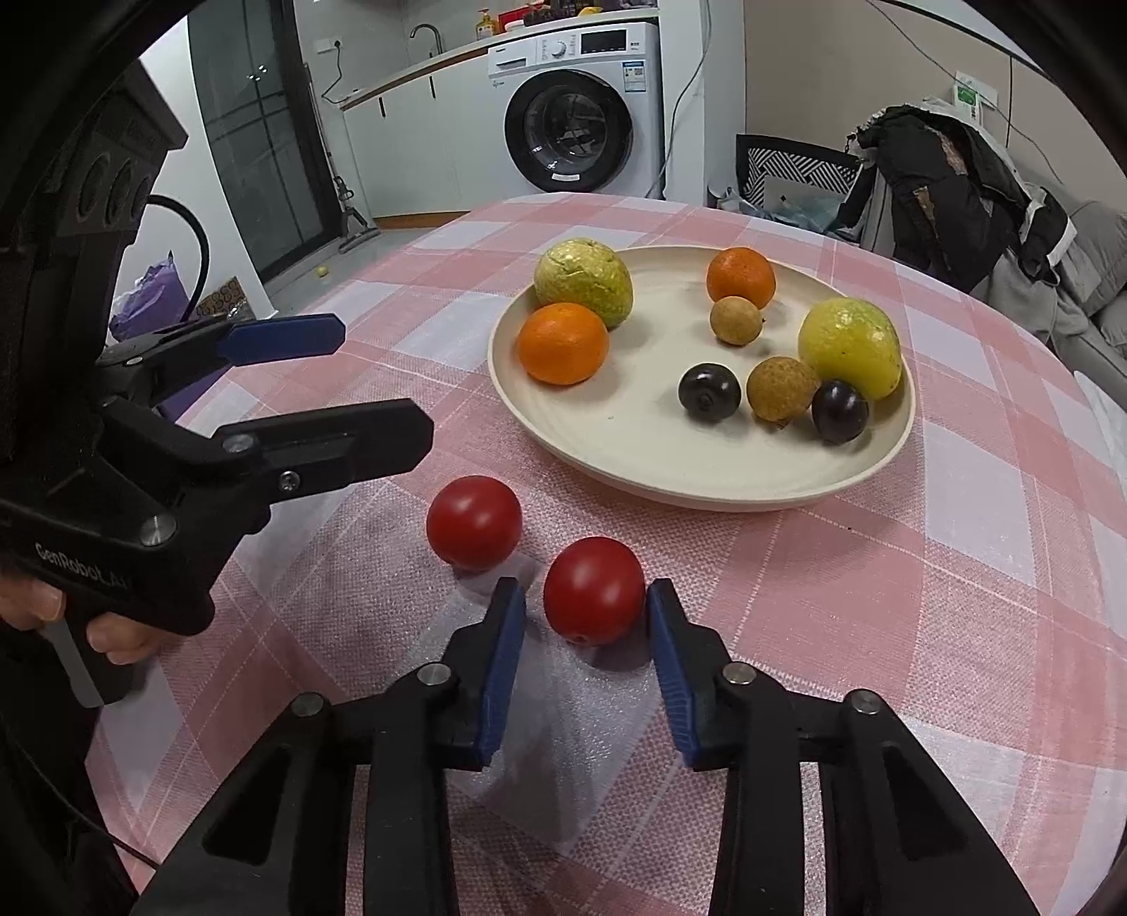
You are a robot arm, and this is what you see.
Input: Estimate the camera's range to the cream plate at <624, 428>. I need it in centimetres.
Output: 17.1 centimetres
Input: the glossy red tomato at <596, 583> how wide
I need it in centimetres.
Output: 2.7 centimetres
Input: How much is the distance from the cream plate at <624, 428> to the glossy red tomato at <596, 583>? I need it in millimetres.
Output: 79 millimetres
